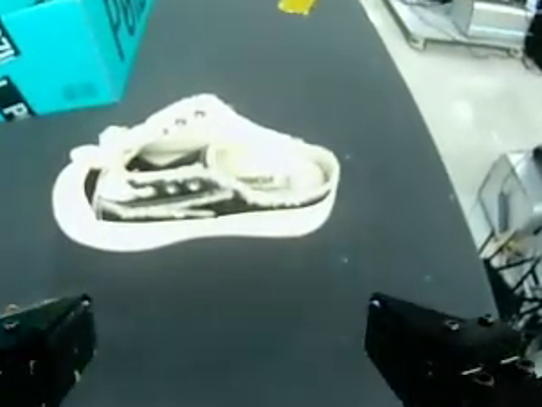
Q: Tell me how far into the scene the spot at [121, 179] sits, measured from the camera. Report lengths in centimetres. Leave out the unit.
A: 30.6
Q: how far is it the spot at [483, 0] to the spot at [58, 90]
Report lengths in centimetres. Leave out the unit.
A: 198.0
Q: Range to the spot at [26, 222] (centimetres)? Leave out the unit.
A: 34.6
